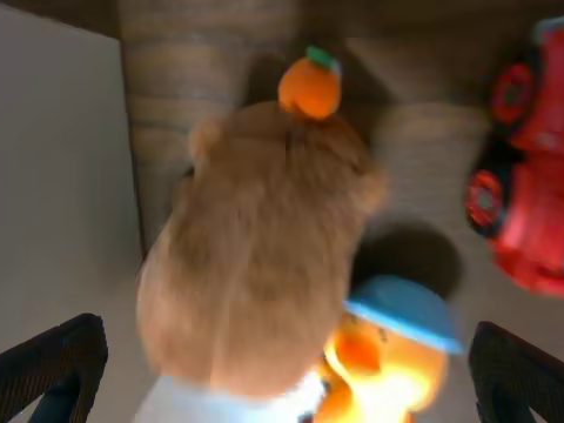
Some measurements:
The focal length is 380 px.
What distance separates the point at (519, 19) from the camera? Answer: ~155 millimetres.
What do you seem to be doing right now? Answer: Reaching for or handling toys
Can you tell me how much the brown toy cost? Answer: No, I can't tell its price from what I see.
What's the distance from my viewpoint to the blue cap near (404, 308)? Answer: ~153 millimetres.
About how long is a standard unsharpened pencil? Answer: About 19 centimetres
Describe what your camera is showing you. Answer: I see a blurry close-up of a brown toy animal with a small orange fruit on its head, resting on a wood-grain surface. Beside it is a yellow figure with an orange beak and a blue hat, and a red toy with black wheels is on the right. A plain grey surface fills the left side, and dark gripper tips show at both lower edges.
